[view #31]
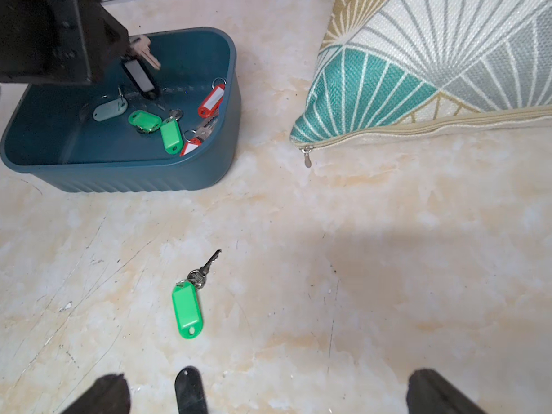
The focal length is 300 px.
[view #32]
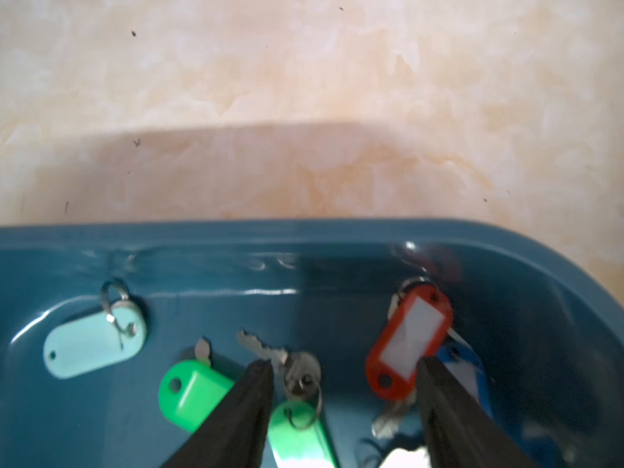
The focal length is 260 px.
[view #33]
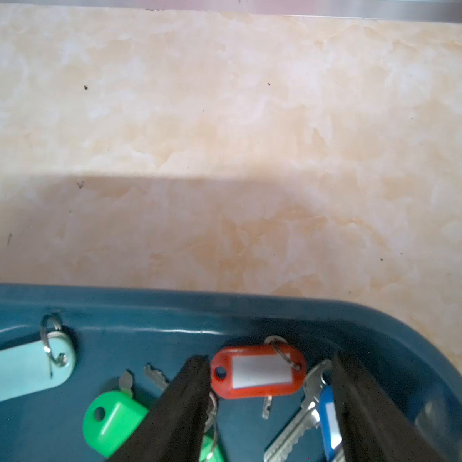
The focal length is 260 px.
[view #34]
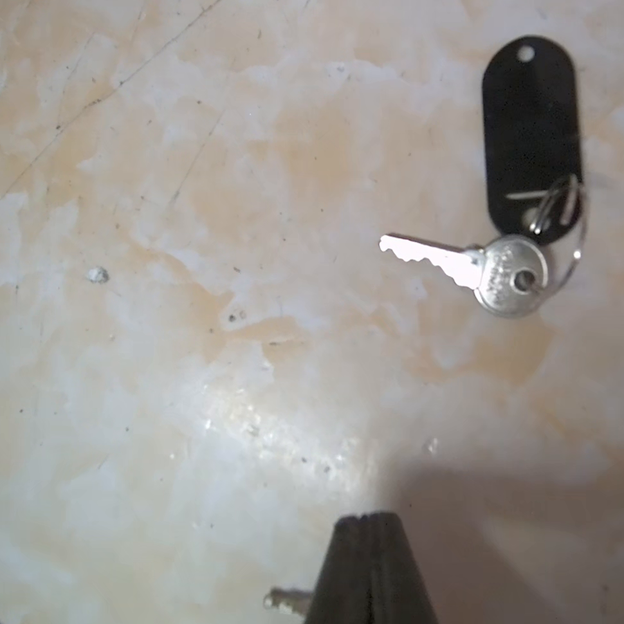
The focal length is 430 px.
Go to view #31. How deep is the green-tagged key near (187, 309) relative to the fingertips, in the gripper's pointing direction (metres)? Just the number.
0.148
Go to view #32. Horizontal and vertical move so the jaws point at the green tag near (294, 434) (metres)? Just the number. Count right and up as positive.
-0.020, -0.031
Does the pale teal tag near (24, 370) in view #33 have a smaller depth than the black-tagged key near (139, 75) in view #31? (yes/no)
yes
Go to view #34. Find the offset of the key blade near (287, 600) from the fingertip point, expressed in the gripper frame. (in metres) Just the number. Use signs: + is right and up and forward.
-0.021, -0.029, 0.007
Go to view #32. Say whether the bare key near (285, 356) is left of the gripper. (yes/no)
yes
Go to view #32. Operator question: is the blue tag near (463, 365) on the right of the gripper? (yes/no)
yes
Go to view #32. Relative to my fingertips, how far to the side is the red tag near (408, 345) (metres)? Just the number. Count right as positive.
0.028
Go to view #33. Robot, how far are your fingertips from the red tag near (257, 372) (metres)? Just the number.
0.034
